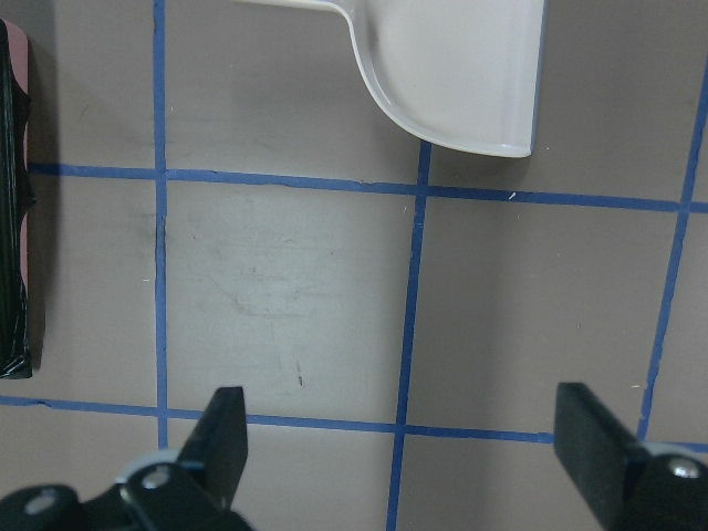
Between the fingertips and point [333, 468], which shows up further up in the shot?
the fingertips
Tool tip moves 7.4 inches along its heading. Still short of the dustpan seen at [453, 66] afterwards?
yes
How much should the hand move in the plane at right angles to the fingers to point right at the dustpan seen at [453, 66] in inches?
right by 2.3 inches / up by 5.7 inches
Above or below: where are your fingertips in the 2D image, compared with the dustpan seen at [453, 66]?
below
